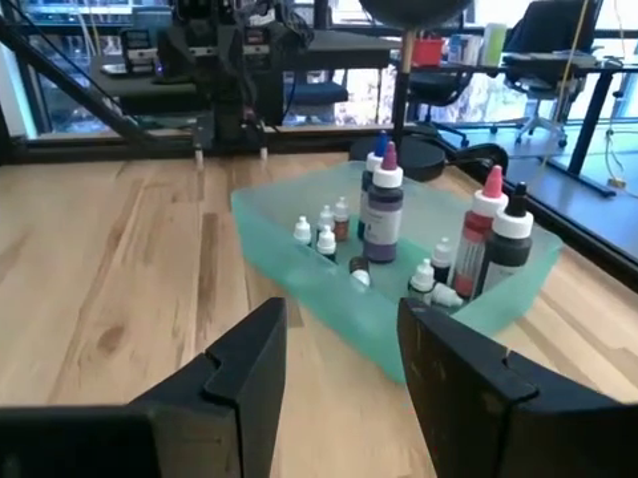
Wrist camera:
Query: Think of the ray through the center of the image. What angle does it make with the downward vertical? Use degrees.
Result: About 60°.
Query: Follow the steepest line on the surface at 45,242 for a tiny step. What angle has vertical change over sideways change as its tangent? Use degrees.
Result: About 0°.
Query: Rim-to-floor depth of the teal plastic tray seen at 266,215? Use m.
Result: About 0.064 m.
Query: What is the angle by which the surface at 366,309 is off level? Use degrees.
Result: About 84°.
